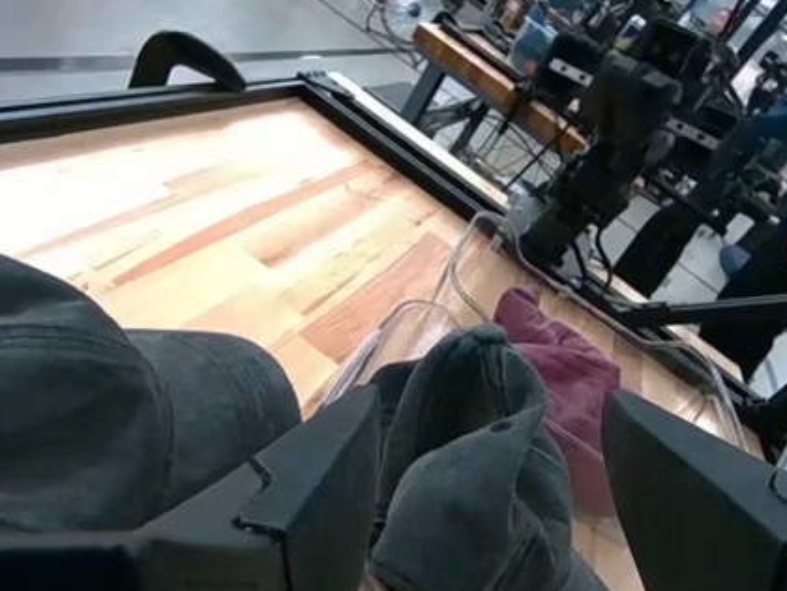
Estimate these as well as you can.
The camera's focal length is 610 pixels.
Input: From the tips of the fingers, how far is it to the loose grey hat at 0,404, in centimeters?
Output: 22.7
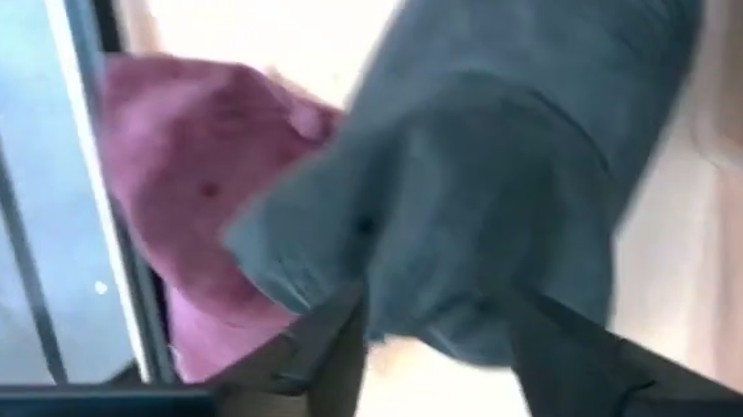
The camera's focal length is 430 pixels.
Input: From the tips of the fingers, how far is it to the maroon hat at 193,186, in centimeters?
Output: 17.2
